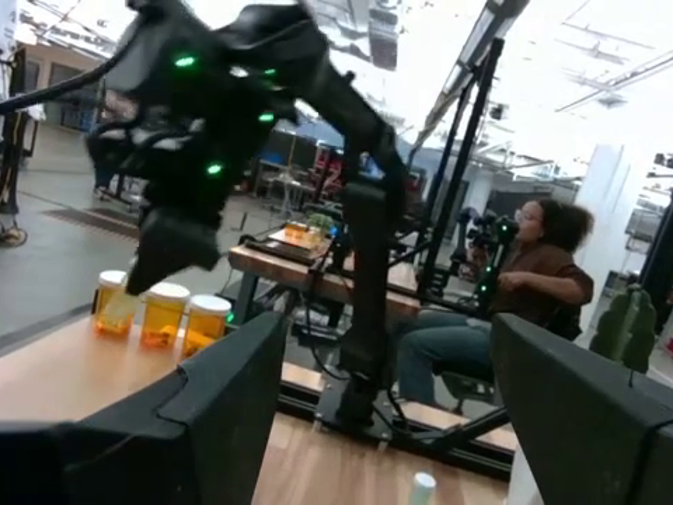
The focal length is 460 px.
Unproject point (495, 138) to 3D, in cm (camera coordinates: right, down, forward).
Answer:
(179.1, -128.3, 502.9)

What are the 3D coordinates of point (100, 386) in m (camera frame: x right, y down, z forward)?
(-0.213, 0.121, 0.415)

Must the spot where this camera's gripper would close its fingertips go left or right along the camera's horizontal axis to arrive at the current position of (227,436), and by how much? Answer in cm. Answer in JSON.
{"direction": "left", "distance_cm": 3.1}

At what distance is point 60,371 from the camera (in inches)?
16.59

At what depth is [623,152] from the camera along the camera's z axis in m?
4.735

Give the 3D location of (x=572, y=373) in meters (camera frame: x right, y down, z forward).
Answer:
(0.039, 0.020, 0.073)

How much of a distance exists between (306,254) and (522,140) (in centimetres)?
390.2

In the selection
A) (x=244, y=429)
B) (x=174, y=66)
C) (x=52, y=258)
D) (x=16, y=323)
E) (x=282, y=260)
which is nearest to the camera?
(x=244, y=429)

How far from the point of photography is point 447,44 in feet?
15.351

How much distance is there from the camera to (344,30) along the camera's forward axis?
192.18 inches

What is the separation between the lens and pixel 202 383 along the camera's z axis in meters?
0.070

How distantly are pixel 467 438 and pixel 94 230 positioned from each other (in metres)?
4.534

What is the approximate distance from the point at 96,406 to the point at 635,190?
560.5 cm

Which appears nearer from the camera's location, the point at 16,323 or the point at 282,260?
the point at 282,260

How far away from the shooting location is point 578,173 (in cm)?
487.8

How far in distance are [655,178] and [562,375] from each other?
5.768 meters

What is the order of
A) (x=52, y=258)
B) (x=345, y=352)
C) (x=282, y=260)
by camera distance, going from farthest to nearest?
(x=52, y=258)
(x=282, y=260)
(x=345, y=352)

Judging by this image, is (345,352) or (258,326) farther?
(345,352)

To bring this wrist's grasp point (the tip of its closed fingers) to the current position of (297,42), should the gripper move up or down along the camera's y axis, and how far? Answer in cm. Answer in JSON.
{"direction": "up", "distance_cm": 17.4}

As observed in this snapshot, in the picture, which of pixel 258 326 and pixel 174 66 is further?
pixel 174 66

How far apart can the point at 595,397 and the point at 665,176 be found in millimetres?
5804

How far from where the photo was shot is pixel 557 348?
0.272 ft

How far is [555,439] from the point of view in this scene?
0.077 metres

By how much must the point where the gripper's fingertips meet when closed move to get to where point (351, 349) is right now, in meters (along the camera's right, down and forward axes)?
(0.009, 0.134, 0.608)

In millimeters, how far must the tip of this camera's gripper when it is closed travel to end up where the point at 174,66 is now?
286

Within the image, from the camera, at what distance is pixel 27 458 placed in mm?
35

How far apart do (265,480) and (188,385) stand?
568mm
